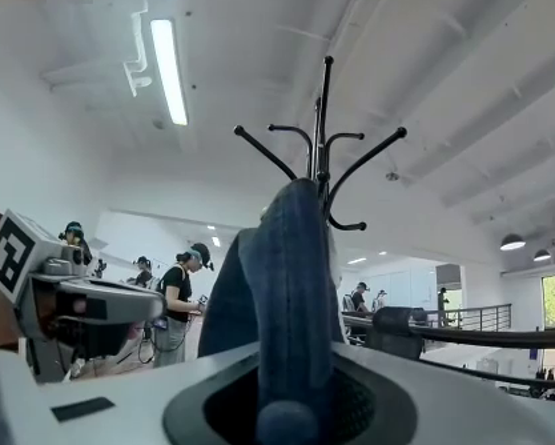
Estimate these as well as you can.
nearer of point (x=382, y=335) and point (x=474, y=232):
Point (x=382, y=335)
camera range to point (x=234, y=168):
3.81 meters
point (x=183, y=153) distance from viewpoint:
3.55 meters
